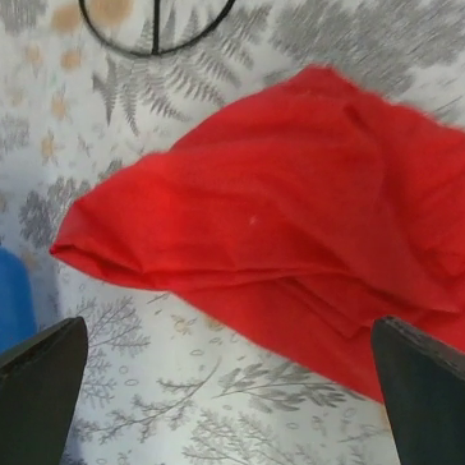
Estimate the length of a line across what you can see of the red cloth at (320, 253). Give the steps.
Physical span ≈ 18.5 cm
Endpoints: (285, 354), (376, 96)
Span in the image = sqrt((376 - 285)^2 + (354 - 96)^2) = 274 px
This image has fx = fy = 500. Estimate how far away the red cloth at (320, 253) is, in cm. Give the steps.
Distance from the camera = focal length * physical span / span in the image = 500 * 18.5 / 274 = 33.8 cm
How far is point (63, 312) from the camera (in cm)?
39.5
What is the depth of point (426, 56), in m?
0.359
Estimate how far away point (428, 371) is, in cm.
10.8
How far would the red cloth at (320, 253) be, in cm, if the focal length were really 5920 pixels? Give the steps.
Distance from the camera = focal length * physical span / span in the image = 5920 * 18.5 / 274 = 399.7 cm
